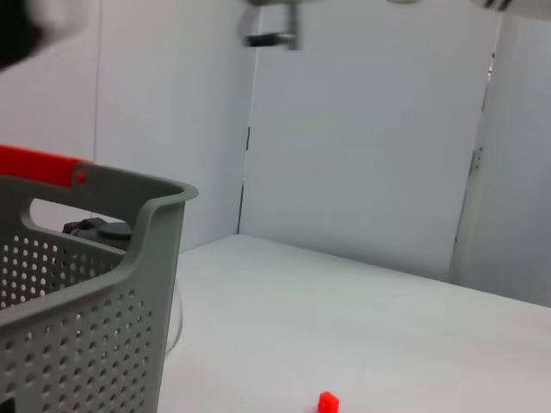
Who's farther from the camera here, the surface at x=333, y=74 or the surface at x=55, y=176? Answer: The surface at x=333, y=74
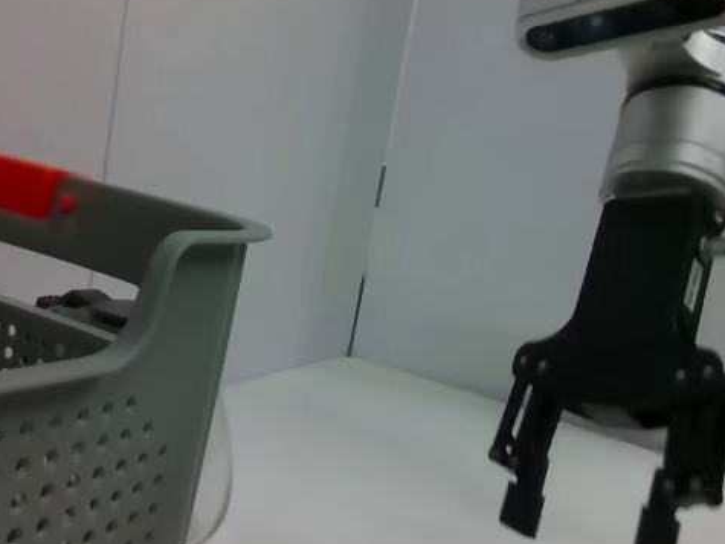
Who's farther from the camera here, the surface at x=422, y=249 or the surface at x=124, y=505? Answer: The surface at x=422, y=249
